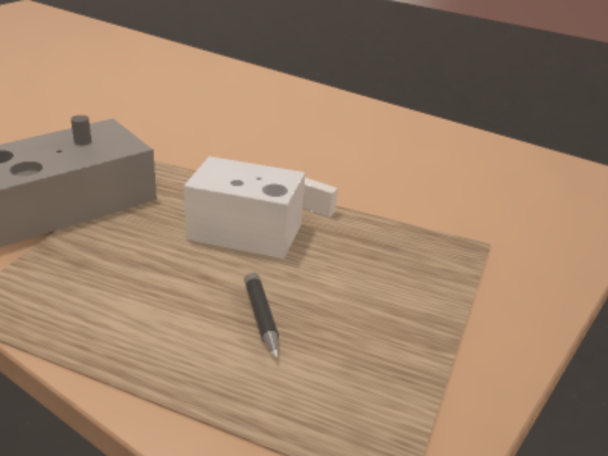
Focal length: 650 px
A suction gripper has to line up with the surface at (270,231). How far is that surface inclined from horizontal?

90 degrees

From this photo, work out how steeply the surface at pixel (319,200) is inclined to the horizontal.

90 degrees

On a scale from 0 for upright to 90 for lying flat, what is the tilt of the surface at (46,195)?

0 degrees

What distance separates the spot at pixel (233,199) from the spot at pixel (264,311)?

4 in

